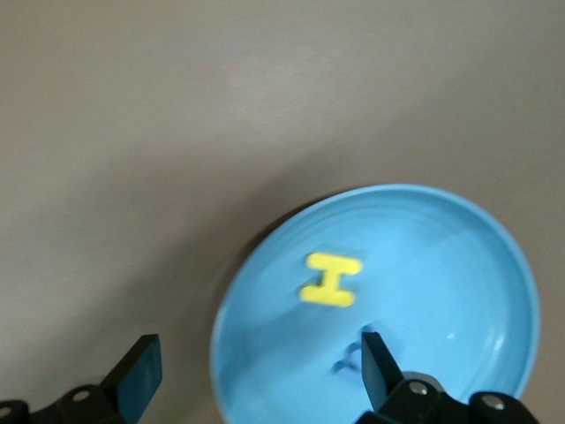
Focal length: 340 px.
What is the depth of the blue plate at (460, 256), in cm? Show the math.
Real span ≈ 18.9 cm
Opposite edges: (213, 327), (532, 278)
Span in the image = √((532 − 213)² + (327 − 278)²) = 323 px
Depth = focal length × real span ÷ span in the image = 340 × 18.9 ÷ 323 = 19.9 cm
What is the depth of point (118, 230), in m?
0.196
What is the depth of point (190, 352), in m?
0.213
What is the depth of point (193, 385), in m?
0.217
